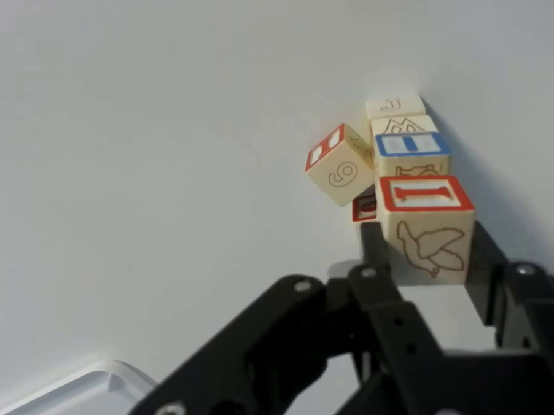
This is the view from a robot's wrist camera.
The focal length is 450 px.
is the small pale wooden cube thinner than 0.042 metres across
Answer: yes
